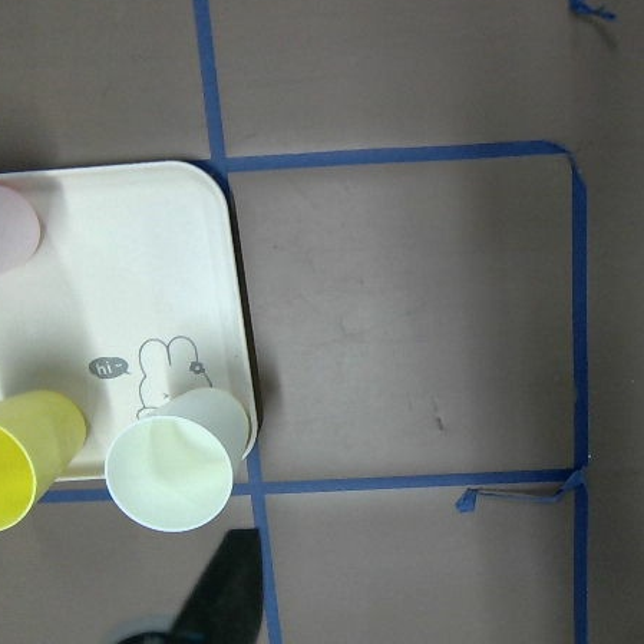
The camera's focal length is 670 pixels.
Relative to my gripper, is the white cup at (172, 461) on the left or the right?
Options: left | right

left

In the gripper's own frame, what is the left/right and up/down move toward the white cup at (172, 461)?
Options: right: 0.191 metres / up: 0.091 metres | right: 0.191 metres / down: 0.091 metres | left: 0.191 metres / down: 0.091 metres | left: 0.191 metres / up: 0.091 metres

left: 0.191 metres / down: 0.091 metres

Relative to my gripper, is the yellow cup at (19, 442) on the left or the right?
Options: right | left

left

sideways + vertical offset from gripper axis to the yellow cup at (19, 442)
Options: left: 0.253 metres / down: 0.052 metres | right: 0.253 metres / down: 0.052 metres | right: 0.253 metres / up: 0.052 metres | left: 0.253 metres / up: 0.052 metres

left: 0.253 metres / down: 0.052 metres

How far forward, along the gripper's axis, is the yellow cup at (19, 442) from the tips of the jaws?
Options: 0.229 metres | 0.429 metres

0.229 metres

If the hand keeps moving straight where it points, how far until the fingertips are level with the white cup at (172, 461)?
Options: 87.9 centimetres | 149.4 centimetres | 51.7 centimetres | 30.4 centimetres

30.4 centimetres

